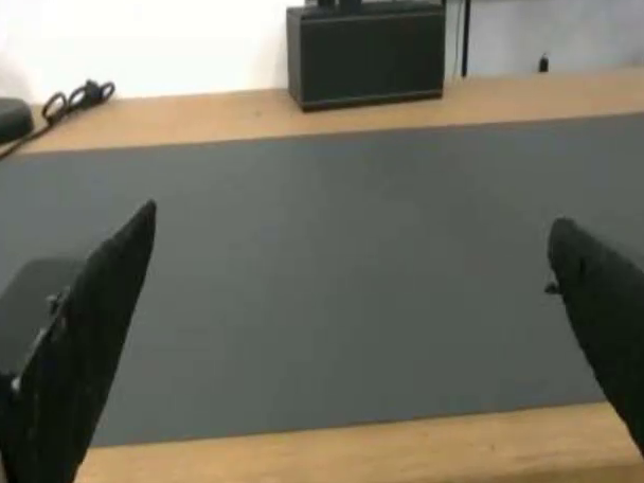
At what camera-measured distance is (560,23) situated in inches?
117.73

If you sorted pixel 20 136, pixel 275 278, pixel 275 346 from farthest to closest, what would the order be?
pixel 20 136
pixel 275 278
pixel 275 346

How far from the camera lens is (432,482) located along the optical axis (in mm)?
218

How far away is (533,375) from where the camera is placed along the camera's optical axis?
25.5 centimetres

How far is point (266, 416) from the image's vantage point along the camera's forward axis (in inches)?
9.53

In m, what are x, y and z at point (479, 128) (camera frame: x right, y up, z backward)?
(0.177, 0.096, -0.585)

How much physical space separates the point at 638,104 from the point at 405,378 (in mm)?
566

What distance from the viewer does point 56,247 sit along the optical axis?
0.376m

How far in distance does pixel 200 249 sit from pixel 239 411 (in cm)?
14.3

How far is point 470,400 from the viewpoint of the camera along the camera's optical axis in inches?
9.65

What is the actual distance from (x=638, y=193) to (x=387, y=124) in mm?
273

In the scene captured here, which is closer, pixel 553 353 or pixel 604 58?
pixel 553 353

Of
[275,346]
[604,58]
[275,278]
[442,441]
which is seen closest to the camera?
[442,441]

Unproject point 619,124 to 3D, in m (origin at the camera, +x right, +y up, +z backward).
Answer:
(0.334, 0.099, -0.583)

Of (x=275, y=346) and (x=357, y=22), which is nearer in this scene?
(x=275, y=346)

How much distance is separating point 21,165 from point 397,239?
0.419 meters

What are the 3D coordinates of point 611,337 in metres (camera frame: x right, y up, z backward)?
(0.061, -0.015, -0.109)

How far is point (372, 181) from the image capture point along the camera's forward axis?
463 millimetres

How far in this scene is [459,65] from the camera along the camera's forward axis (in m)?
2.966

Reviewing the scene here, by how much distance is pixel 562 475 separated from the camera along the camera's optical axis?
21.7 cm

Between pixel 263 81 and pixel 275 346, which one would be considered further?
pixel 263 81

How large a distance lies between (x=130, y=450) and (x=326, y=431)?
90 millimetres

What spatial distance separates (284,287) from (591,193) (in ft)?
0.884
